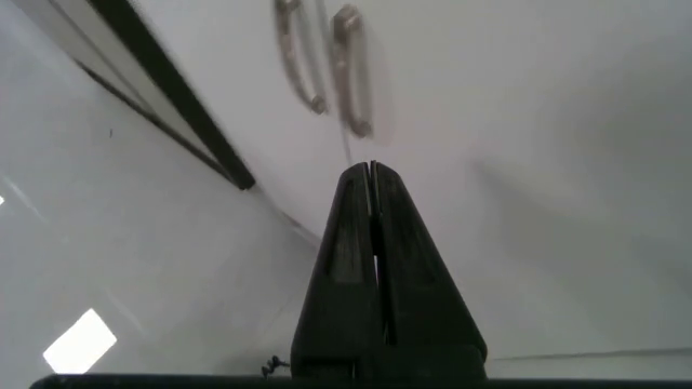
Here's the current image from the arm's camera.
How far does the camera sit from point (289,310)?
34.5 inches

